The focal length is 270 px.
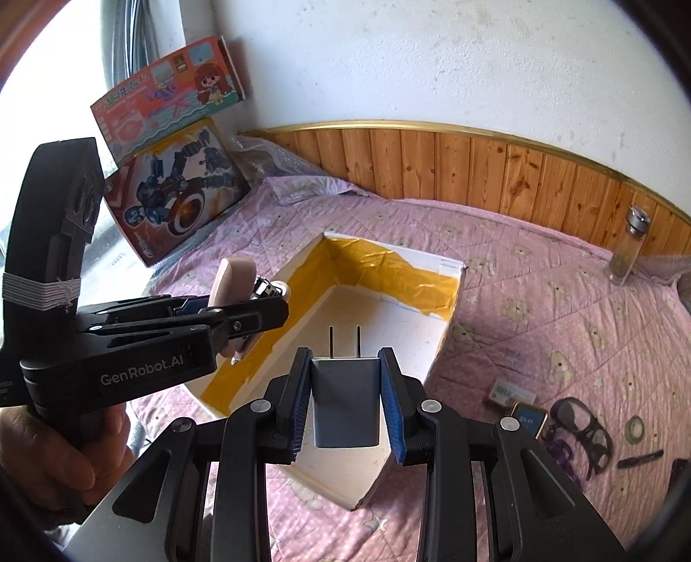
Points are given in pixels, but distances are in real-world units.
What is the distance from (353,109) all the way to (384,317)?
1.881 ft

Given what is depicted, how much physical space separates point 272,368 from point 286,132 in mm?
754

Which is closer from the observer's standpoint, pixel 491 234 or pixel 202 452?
pixel 202 452

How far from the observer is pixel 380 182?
734 millimetres

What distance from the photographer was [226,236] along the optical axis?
0.686 metres

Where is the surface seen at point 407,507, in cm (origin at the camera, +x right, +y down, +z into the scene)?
(7.3, 24.7, 21.5)

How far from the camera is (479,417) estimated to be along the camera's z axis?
11.02 inches

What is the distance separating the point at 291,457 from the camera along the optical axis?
0.214ft

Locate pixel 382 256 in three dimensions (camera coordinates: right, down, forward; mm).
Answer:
(59, -44, 387)

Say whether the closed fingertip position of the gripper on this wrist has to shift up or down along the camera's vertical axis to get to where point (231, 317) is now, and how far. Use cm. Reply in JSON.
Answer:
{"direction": "up", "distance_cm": 2.1}

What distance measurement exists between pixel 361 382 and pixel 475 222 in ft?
2.041

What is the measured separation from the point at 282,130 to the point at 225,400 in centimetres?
82.1

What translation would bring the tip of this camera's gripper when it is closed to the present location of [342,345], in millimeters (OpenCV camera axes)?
(-1, 53, 270)

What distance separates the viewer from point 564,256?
0.465 m

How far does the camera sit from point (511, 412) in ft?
0.762

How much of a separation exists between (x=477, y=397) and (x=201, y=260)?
679 millimetres

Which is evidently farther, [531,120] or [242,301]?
[531,120]

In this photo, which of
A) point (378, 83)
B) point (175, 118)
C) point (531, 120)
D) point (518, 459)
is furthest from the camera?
point (175, 118)

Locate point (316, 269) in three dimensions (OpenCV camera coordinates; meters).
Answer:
(-0.041, -0.028, 0.432)

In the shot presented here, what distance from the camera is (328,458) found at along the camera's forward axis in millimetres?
276

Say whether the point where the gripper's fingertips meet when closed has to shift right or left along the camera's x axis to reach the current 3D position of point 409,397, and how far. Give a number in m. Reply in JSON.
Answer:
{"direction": "right", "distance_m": 0.021}

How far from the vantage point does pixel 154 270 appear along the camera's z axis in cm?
61.6

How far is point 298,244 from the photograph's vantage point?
2.060 feet

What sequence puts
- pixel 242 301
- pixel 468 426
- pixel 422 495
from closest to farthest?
pixel 468 426
pixel 242 301
pixel 422 495

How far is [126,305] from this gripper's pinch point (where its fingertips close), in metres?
0.143

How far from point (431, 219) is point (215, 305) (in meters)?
0.605

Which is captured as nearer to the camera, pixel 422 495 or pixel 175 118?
pixel 422 495
